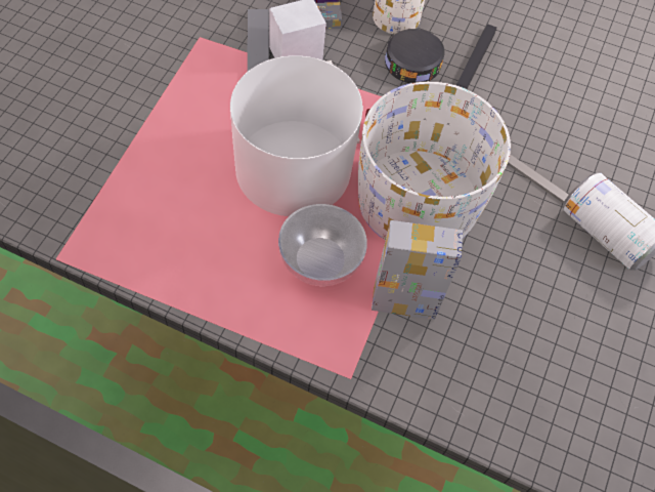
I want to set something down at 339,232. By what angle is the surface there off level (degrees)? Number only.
51
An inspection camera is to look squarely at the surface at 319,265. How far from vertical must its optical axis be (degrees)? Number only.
0
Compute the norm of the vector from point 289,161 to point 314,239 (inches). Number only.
5.3
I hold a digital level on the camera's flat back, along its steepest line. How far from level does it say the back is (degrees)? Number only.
30
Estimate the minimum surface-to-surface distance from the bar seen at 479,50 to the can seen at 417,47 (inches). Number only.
1.3
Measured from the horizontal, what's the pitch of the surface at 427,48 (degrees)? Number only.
0
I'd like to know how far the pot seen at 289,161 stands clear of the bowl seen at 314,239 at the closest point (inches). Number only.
0.5
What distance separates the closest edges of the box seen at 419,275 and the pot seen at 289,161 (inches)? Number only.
5.0
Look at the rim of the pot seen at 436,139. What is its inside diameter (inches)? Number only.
6.8
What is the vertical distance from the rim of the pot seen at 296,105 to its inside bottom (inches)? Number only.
5.1
